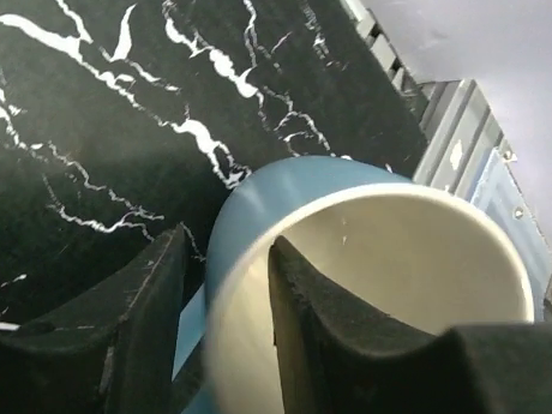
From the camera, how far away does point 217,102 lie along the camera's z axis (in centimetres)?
20.3

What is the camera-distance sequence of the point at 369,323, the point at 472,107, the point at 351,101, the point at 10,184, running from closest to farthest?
1. the point at 369,323
2. the point at 10,184
3. the point at 351,101
4. the point at 472,107

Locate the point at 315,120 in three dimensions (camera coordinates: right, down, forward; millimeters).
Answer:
(20, -45, 244)

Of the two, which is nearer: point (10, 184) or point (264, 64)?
point (10, 184)

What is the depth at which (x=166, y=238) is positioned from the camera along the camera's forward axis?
0.13m

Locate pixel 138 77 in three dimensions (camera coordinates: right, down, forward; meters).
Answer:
(-0.054, -0.051, 0.177)

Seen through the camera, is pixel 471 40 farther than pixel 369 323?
Yes

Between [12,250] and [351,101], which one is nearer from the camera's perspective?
[12,250]

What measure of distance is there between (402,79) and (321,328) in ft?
0.93

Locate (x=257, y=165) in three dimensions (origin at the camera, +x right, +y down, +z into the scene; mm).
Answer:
(-9, -20, 222)

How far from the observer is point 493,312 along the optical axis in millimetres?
154

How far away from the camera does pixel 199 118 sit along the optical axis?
0.20 meters

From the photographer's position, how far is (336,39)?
0.25m

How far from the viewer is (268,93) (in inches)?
8.73

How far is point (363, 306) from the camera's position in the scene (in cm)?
8.9

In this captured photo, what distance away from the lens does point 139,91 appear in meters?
0.18

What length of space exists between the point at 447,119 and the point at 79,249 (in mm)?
266

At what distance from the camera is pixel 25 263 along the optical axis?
6.13 inches

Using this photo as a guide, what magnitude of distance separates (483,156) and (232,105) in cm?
23.5

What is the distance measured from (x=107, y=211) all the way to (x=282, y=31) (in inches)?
4.76

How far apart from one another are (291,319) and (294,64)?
6.34 inches

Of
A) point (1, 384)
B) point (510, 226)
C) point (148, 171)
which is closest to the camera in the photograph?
point (1, 384)

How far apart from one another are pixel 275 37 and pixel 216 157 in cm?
6.7
